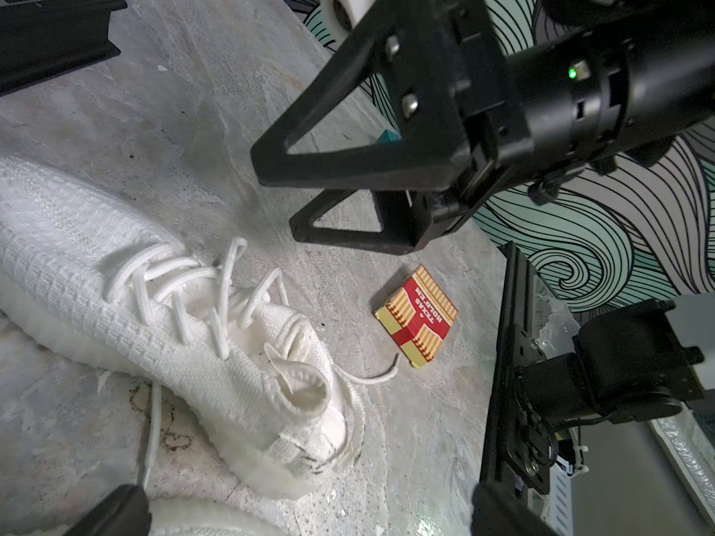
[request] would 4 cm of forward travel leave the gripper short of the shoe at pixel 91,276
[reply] Yes
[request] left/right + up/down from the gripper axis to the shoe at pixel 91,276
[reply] 10.2 cm to the left; 2.9 cm up
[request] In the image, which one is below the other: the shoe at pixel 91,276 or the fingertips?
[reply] The fingertips
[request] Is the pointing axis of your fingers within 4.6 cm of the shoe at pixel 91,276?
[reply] No
